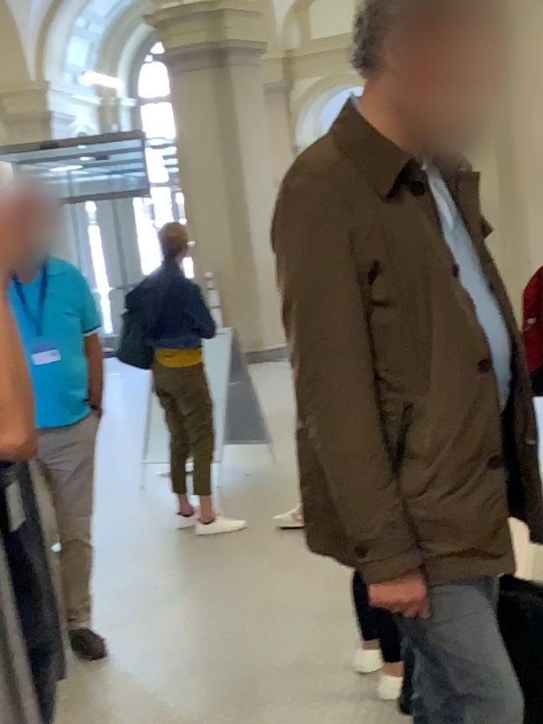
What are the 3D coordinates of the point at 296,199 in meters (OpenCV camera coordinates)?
(0.04, -0.27, 2.16)

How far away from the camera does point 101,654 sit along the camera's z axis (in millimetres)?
4485

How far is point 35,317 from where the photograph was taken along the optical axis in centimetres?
192

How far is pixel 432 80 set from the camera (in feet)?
7.15

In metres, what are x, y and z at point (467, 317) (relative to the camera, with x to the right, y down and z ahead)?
(0.34, -0.08, 2.20)

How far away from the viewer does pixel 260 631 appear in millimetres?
4807

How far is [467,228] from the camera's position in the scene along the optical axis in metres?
2.30

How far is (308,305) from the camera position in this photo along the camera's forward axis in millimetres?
2147

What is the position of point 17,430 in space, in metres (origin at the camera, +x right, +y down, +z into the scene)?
(-0.38, 0.10, 1.90)

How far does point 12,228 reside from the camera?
77.4 inches

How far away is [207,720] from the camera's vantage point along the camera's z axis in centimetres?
396

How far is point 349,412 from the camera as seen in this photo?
7.01 ft
